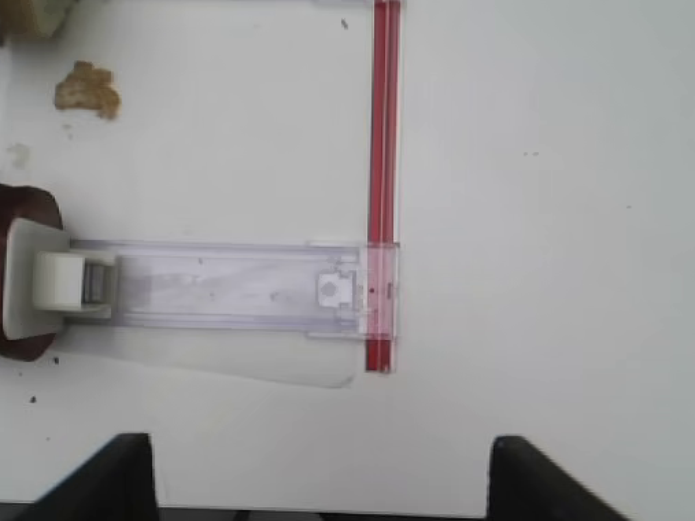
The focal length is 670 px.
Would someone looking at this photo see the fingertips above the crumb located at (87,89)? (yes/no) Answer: No.
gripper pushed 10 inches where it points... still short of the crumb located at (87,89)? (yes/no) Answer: No
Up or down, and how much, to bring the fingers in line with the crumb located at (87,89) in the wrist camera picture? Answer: Should be 2.1 inches up.
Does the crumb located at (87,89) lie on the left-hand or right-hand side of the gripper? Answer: I'm going with left.
